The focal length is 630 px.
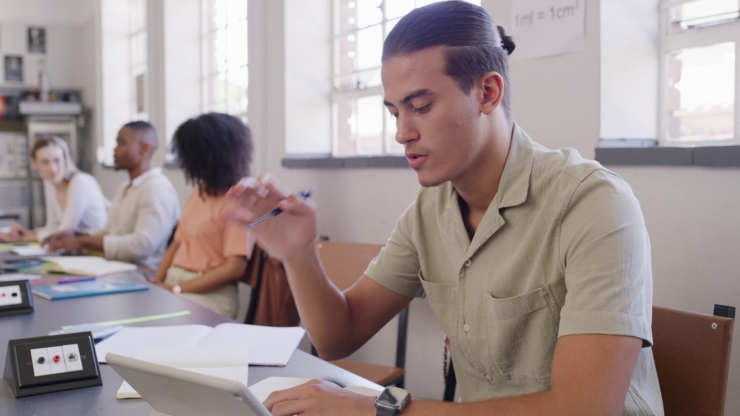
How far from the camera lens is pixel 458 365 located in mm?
1346

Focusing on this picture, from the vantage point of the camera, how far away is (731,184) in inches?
59.7

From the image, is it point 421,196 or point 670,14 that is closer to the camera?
point 421,196

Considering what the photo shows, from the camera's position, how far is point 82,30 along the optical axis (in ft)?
25.4

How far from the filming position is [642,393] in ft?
3.68

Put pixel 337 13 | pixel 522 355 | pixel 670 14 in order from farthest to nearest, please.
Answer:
pixel 337 13 > pixel 670 14 > pixel 522 355

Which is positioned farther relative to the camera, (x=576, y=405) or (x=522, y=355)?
(x=522, y=355)

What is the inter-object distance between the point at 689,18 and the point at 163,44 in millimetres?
3970

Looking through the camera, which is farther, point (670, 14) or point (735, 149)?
point (670, 14)

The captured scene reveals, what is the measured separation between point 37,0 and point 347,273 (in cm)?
698

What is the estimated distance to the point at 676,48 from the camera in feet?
6.20

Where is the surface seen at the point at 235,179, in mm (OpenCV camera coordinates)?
(-588, -122, 2762)

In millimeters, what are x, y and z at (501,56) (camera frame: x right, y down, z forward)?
(261, -300, 1257)

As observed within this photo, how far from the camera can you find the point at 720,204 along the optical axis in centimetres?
154

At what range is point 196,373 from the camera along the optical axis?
0.74 m

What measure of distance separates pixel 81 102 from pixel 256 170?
5028mm

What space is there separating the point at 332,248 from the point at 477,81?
4.49 ft

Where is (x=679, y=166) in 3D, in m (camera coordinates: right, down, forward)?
(0.80, -0.11, 1.63)

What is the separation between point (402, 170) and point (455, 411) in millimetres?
1652

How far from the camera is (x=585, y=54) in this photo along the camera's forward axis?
184cm

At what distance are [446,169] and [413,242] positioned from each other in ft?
0.99

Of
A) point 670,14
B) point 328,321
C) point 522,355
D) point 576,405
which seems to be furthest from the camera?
point 670,14

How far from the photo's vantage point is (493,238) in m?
1.23
